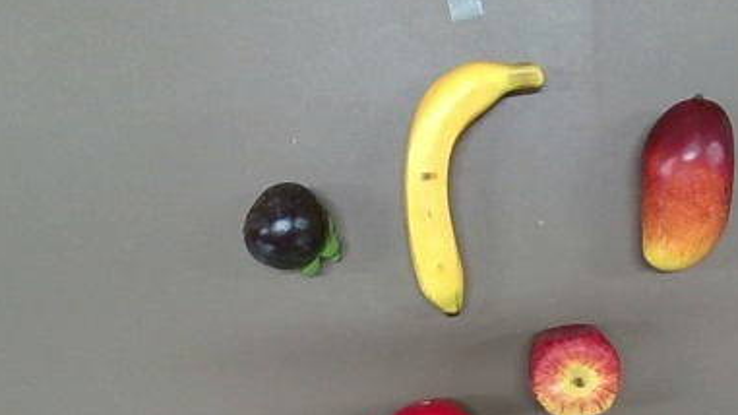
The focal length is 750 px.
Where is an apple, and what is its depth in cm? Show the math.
Pixel: (574, 371)
Opposite edges: (529, 373), (620, 373)
Span in the image = 620 - 529 = 91 px
Real span ≈ 6.3 cm
Distance from the camera = focal length × real span / span in the image = 750 × 6.3 / 91 = 51.9 cm
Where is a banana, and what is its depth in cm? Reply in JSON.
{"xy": [438, 179], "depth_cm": 53.0}
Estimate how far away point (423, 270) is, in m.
0.543
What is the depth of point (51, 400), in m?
0.601
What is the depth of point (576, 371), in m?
0.522
